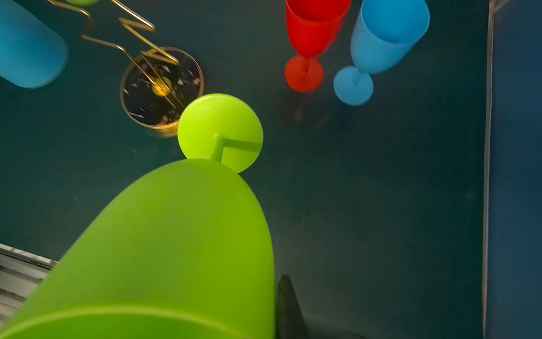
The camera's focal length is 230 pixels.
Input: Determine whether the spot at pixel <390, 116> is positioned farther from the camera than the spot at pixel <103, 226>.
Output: yep
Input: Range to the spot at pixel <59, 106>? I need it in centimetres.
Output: about 45.5 cm
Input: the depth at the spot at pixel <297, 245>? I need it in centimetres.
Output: about 39.7 cm
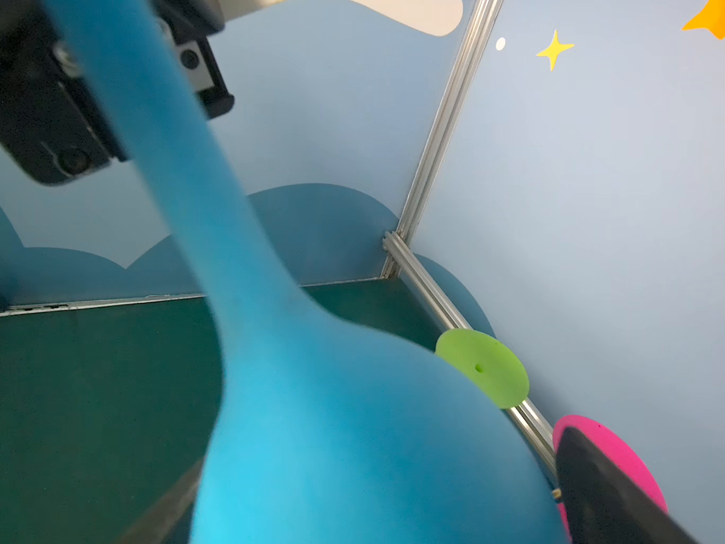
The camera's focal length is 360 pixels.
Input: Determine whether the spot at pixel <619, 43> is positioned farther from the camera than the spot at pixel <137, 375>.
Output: nope
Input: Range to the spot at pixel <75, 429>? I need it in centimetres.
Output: about 48.3 cm
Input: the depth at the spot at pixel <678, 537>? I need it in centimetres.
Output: about 6.0 cm
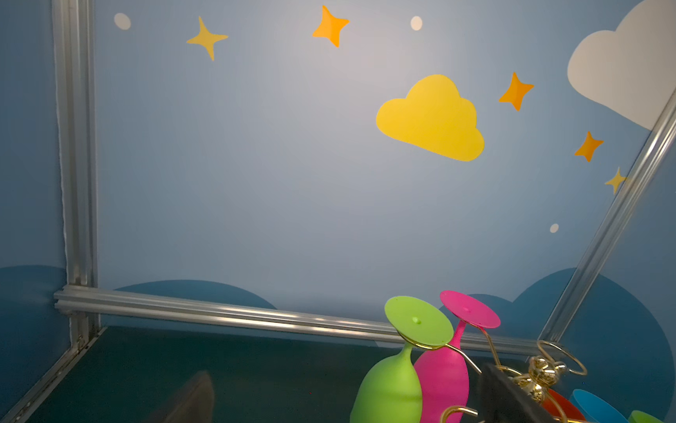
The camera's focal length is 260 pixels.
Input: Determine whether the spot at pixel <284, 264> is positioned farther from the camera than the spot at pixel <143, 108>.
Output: yep
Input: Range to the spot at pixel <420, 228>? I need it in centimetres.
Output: about 60.7 cm
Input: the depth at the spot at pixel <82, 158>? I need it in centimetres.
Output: about 45.0 cm
